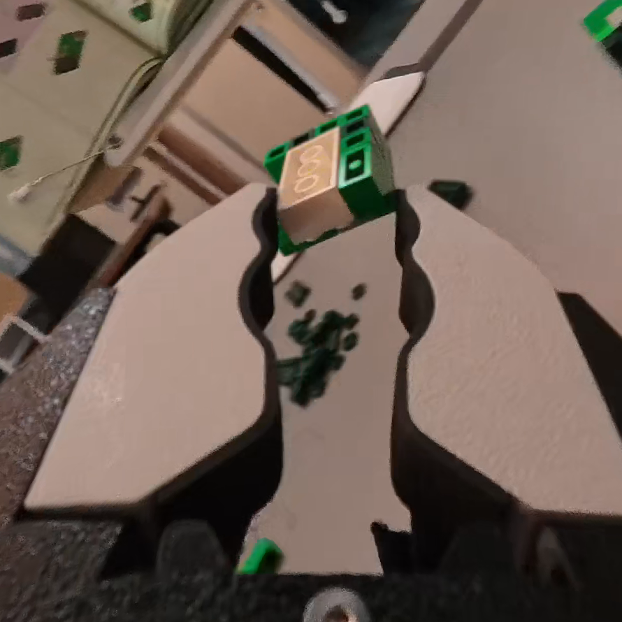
depth from camera for pixel column 87, row 247
(Unit: millimeters) Number only.
Answer: 2754
depth from camera for pixel column 528, row 133
(Unit: millimeters) Number only.
Answer: 260
depth from camera for pixel column 348, row 93
(Unit: millimeters) Number only.
Answer: 3799
depth from camera for pixel column 61, row 202
(Unit: millimeters) Number only.
Answer: 440
depth from camera for pixel column 309, row 291
(Unit: millimeters) Number only.
Answer: 392
depth from camera for pixel column 242, row 141
(Unit: millimeters) Number only.
Answer: 3827
What distance is pixel column 402, row 203 from the camera at in millimeters? Number only.
Answer: 116
